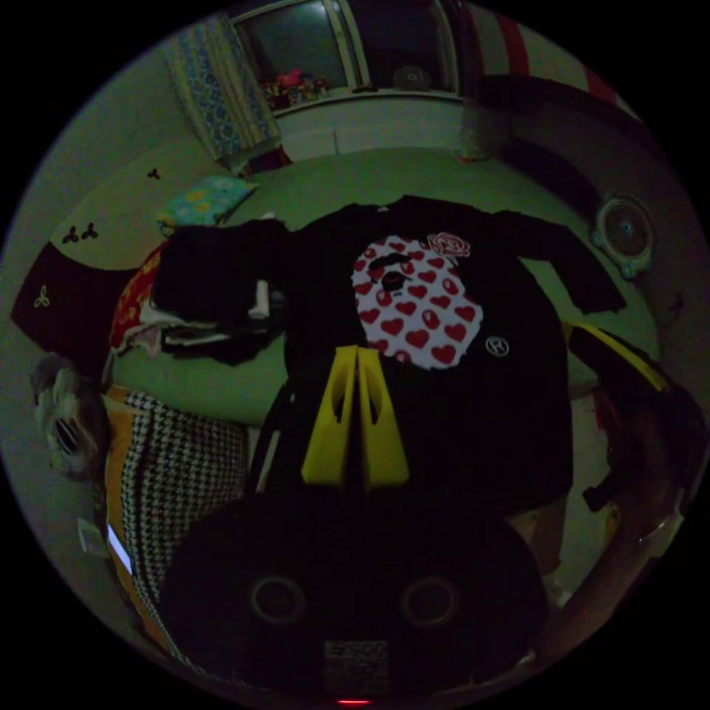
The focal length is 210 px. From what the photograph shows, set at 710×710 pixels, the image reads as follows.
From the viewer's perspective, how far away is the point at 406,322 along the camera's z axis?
0.578 m

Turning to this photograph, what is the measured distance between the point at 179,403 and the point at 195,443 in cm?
27.1

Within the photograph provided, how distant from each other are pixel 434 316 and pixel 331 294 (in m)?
0.334

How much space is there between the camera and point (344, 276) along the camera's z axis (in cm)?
68.9

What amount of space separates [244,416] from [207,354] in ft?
0.831

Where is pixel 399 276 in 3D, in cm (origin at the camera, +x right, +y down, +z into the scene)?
(13.7, -28.2, 65.0)

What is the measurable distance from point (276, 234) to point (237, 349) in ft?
1.611

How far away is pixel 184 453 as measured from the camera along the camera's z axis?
73.5 centimetres

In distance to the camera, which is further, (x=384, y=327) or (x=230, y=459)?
(x=230, y=459)

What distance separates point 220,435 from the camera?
39.88 inches

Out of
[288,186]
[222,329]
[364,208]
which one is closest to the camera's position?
[222,329]

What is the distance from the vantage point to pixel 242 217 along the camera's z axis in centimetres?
112.4

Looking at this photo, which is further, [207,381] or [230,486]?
[230,486]

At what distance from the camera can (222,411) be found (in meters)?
0.665

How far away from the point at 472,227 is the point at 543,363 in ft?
2.006

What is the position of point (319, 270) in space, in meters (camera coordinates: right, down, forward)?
(-0.144, -0.338, 0.716)

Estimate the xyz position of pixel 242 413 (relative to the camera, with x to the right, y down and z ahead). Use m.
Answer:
(-0.407, 0.177, 0.652)

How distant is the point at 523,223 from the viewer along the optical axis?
623 mm

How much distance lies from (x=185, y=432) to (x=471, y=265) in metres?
1.415

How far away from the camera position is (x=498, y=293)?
549 millimetres

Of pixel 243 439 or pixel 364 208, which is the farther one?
pixel 243 439

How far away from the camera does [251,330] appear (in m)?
0.575

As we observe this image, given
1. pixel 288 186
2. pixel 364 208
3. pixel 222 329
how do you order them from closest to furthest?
pixel 222 329, pixel 364 208, pixel 288 186
